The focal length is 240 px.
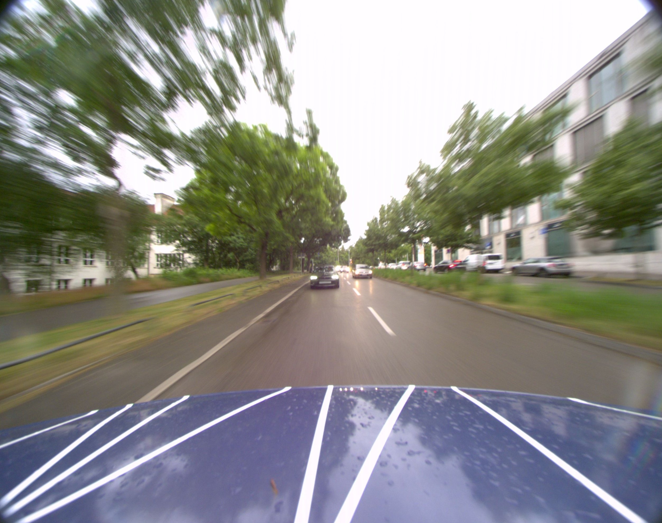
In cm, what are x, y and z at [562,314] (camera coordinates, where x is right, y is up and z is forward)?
(496, -113, 514)

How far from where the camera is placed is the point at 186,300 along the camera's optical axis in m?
9.94

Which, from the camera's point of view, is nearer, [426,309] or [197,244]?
[426,309]

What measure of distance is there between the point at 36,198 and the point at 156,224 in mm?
4117

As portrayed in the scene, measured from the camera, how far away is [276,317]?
24.6ft

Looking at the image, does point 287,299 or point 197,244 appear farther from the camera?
point 197,244

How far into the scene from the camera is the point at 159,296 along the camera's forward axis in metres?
11.3

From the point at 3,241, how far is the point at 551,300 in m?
16.5

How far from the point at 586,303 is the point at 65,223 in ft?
53.2

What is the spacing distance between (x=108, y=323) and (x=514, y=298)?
436 inches

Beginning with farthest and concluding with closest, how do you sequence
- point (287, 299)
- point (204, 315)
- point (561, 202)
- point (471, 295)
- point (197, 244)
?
point (197, 244) > point (561, 202) > point (287, 299) > point (471, 295) > point (204, 315)

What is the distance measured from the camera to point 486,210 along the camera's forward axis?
9.26 metres

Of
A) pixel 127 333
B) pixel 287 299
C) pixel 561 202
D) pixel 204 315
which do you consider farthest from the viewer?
pixel 561 202

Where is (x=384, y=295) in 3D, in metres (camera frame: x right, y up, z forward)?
(2.60, -1.62, 11.59)

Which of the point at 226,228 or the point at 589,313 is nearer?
the point at 589,313

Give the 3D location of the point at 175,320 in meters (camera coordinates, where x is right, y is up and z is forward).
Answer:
(-3.90, -1.49, 6.01)

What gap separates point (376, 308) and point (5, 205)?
12.7 meters

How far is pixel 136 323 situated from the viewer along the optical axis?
572 centimetres

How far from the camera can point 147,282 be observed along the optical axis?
12.8m

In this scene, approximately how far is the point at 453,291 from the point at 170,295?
13.0 meters

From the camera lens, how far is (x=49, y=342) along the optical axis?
15.8 ft

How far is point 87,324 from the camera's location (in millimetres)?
6561

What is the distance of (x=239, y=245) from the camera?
28.0 metres
